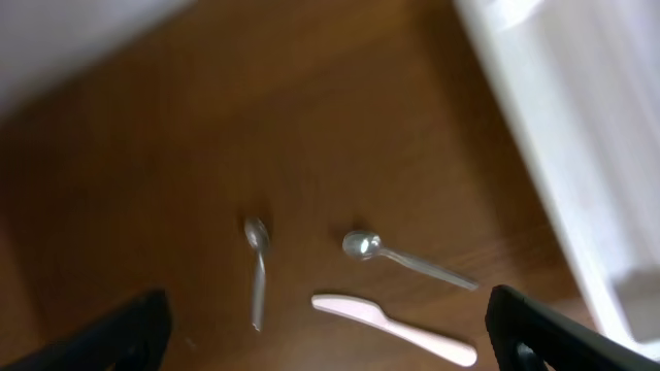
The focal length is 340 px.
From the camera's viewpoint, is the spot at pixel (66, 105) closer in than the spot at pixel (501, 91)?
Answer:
nope
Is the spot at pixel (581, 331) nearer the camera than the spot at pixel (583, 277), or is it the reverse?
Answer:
the spot at pixel (581, 331)
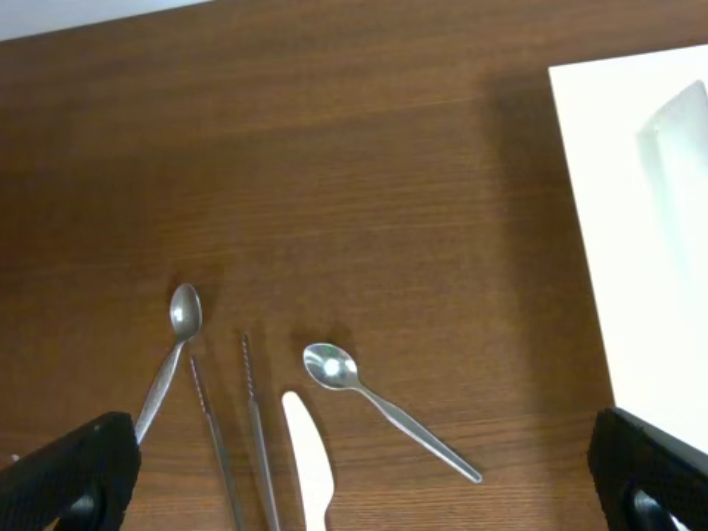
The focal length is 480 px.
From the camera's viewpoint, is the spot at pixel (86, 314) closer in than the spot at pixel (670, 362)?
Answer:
nope
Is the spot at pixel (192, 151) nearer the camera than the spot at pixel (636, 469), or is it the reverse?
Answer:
the spot at pixel (636, 469)
